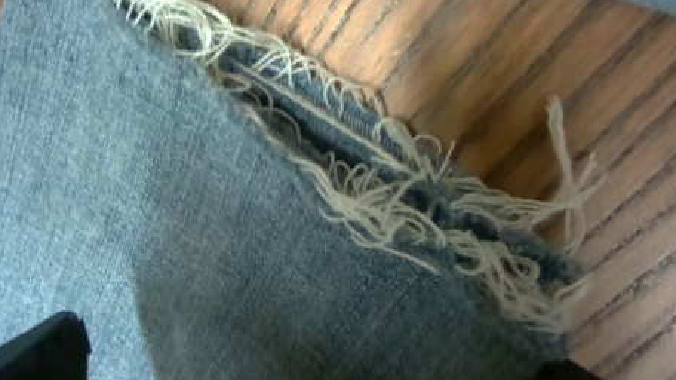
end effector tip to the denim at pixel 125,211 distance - 0.04 m
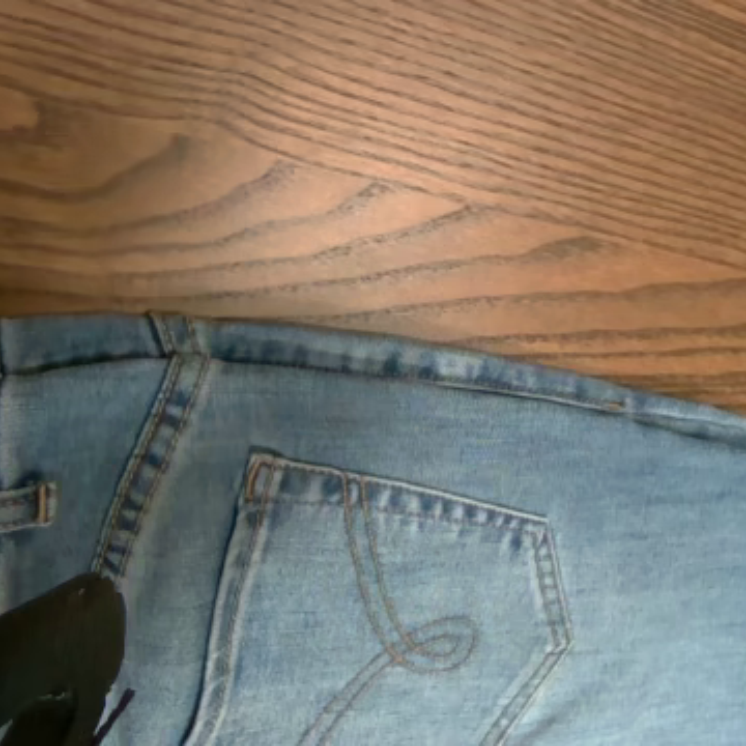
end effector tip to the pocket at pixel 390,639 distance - 0.17 m
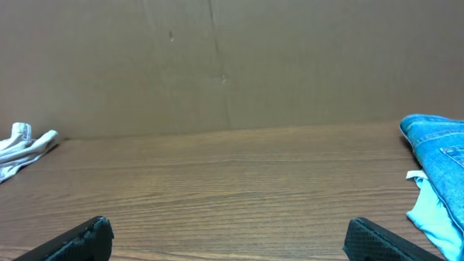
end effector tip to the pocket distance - 0.44 m
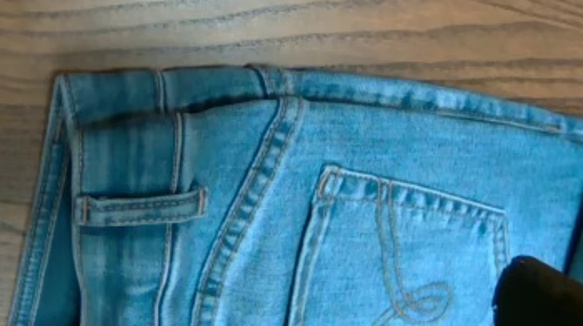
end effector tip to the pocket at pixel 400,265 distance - 0.19 m
